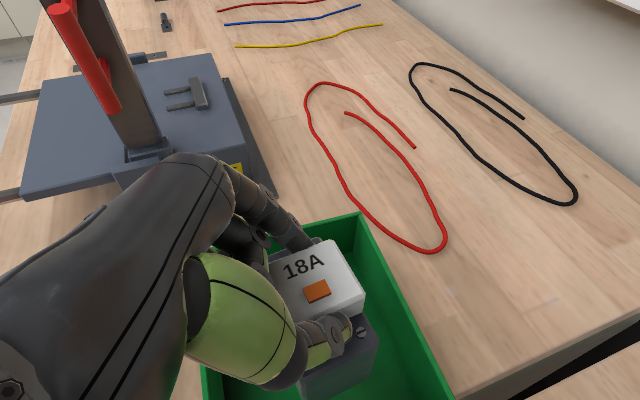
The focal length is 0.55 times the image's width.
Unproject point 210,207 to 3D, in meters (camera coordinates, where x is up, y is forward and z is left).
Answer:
(-0.002, 0.115, 0.035)

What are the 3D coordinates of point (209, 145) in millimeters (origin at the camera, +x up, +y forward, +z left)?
(54, 354, 109)

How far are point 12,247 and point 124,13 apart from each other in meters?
0.548

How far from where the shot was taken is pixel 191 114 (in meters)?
0.387

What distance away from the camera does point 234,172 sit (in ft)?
0.494

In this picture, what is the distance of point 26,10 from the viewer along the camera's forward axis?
83.32 inches

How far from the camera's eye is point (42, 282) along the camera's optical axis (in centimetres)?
6.9

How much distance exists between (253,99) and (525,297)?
0.408m

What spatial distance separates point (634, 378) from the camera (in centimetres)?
27.4

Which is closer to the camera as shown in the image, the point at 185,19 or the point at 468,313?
the point at 468,313

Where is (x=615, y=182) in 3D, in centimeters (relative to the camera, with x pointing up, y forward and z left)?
(2.0, 41.3, -33.8)

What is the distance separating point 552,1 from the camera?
1.471 feet

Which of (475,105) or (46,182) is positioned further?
(475,105)

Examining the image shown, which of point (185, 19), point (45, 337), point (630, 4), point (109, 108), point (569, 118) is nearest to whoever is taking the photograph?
point (45, 337)

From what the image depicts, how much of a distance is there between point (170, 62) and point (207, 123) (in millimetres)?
145

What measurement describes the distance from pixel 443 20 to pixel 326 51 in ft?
0.721

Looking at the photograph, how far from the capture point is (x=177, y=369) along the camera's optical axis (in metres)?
0.083

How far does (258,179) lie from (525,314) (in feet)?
0.945

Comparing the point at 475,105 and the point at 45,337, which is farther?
the point at 475,105

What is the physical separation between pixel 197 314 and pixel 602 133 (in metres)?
0.517

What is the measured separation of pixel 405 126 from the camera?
476mm

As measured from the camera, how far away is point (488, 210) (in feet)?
1.255

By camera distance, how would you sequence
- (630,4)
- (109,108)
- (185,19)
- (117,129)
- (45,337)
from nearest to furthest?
(45,337), (109,108), (117,129), (630,4), (185,19)
